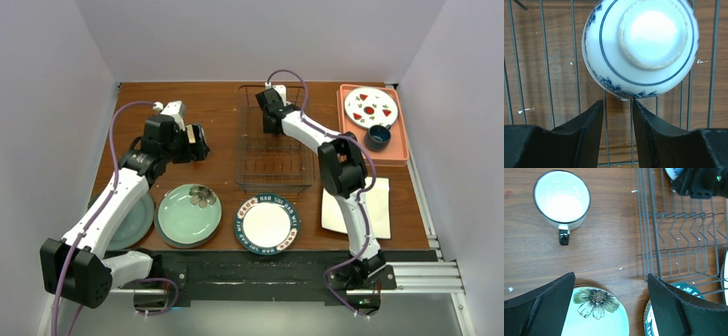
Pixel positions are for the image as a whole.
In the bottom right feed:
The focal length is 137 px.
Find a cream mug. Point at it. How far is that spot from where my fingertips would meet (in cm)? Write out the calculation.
Where the fingertips would meet: at (610, 275), depth ≈ 14.8 cm
Cream mug: at (562, 201), depth ≈ 28.8 cm
Ahead = object depth - fingertip depth = 28.8 - 14.8 = 14.0 cm
Right of the fingertips ≈ -11.2 cm
Down from the fingertips ≈ -13.4 cm
Straight-line distance = sqrt(ahead^2 + right^2 + down^2) = sqrt(14.0^2 + (-11.2)^2 + (-13.4)^2) = 22.4 cm
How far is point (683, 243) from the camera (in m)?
0.406
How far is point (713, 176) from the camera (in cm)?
23.9
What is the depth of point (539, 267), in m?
0.285
